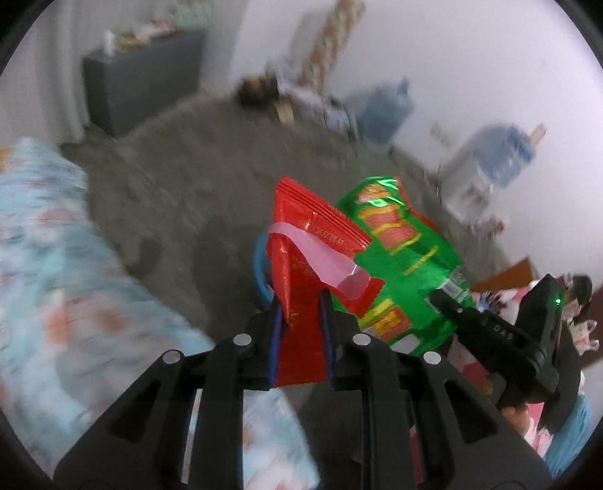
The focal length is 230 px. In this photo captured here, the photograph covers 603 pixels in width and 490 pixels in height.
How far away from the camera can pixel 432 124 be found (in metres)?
1.20

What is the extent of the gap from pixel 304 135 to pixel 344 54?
670mm

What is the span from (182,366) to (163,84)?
3.912 feet

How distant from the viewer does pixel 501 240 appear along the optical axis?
1.41 metres

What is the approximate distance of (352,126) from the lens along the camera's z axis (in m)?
1.26

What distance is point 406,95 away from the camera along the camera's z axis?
1053 millimetres

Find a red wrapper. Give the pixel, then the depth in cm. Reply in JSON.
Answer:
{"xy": [302, 264], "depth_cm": 11.0}

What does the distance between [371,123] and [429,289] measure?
1.31 metres

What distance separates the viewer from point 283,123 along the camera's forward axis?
1113mm

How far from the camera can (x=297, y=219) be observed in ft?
0.38

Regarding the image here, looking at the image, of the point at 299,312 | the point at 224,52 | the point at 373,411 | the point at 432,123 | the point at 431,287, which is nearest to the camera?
the point at 373,411

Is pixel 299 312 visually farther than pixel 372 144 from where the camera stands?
No

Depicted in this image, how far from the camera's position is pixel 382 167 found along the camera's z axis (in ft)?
4.03

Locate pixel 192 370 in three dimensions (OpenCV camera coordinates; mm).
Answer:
(-39, 47, 66)

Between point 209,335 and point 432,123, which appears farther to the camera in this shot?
point 432,123

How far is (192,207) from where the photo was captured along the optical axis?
0.72m

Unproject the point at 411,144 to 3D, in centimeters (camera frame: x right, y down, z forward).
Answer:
(75.0, -65.7, 137.9)

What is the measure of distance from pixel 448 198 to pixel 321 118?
95.2cm
